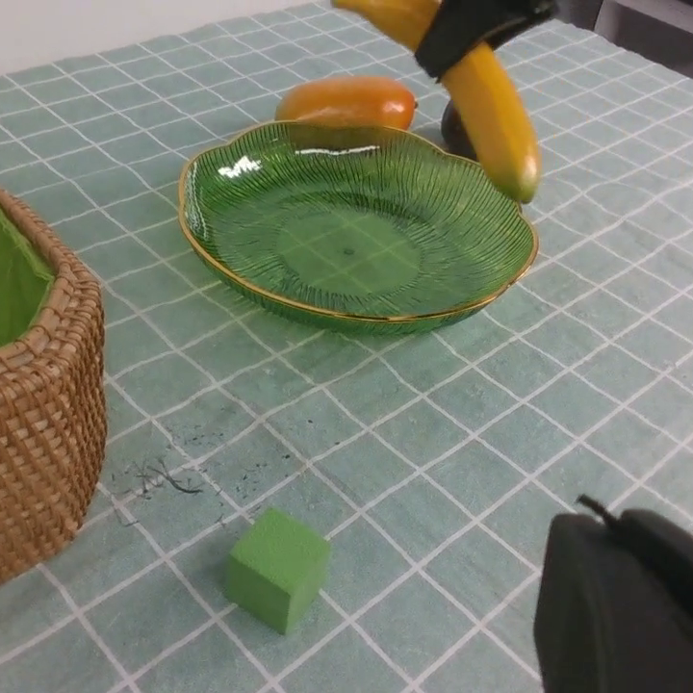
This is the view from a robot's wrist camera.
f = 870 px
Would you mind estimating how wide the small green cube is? 4.5 cm
